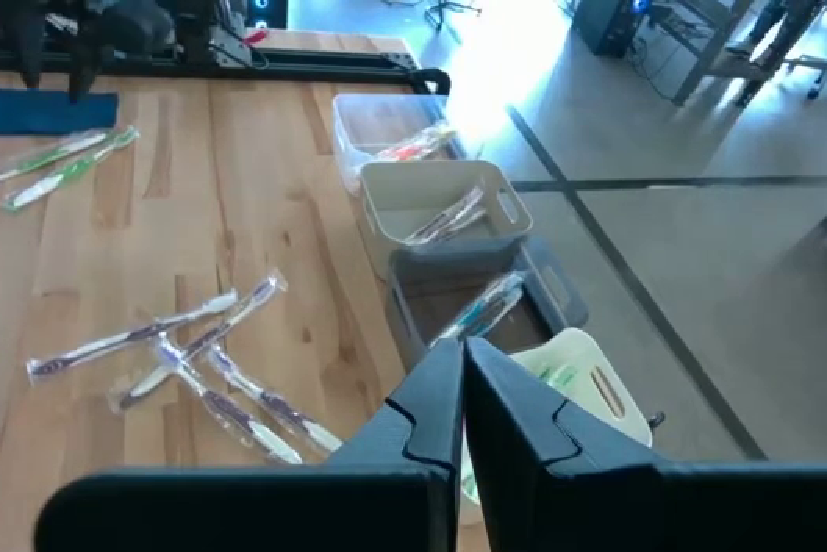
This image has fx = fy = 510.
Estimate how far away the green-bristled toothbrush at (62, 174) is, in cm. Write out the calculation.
Actual span ≈ 18.7 cm
Endpoints: (5, 207), (137, 132)
Span in pixels = √((137 − 5)² + (207 − 132)²) = 152 px
Depth = focal length × actual span / span in pixels = 510 × 18.7 / 152 = 62.7 cm
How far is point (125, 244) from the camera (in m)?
0.566
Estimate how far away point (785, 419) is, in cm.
170.5
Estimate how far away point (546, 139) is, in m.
2.581
